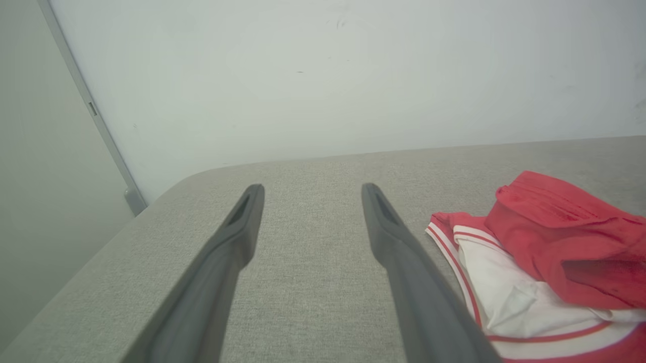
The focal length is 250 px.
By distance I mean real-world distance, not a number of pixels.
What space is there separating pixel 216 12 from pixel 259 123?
0.28m

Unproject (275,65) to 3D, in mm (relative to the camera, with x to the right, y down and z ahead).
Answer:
(-114, -268, 611)

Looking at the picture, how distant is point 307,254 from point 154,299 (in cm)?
16.9

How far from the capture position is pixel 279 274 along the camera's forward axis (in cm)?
26.2

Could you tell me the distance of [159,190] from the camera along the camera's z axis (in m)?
0.84

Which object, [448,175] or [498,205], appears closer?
[498,205]

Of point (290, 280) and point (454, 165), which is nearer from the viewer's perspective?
point (290, 280)

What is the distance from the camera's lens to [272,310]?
0.751ft

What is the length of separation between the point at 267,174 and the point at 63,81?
2.026 ft

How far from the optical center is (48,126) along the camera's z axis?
1.866 feet

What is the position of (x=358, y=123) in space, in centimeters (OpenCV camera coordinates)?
(9.9, -13.5, 66.0)

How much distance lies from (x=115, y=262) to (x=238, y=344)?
0.776 ft

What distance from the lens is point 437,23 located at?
0.54 meters

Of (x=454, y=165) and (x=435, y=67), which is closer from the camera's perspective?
(x=454, y=165)

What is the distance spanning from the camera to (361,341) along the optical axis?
199 mm

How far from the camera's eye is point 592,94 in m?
0.57

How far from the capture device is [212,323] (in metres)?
0.06

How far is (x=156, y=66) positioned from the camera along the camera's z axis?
2.076 ft

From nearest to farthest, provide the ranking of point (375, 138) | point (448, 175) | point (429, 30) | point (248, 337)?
1. point (248, 337)
2. point (448, 175)
3. point (429, 30)
4. point (375, 138)

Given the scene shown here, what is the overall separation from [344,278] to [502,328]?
0.13 meters

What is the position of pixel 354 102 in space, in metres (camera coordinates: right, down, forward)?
(0.085, -0.183, 0.636)

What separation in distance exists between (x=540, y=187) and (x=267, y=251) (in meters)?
0.28

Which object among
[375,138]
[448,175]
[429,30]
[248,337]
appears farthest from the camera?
[375,138]
